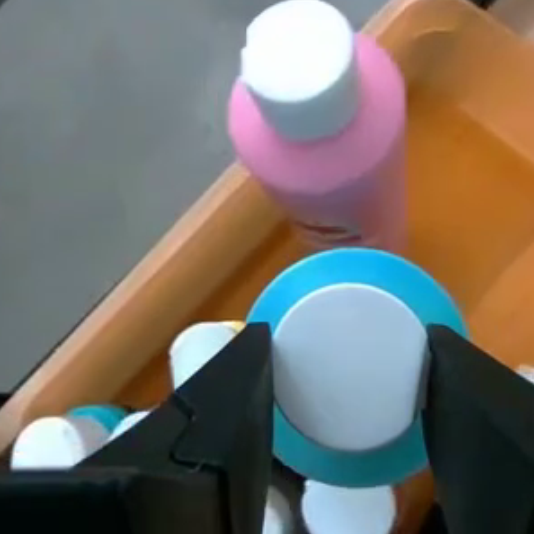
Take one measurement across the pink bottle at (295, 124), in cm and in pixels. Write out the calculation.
Physical span ≈ 4.6 cm
Edges: (229, 124), (403, 124)
Apparent span = 403 - 229 = 174 px
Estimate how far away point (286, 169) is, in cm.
15.1
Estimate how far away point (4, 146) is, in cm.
138.2
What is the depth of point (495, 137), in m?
0.283
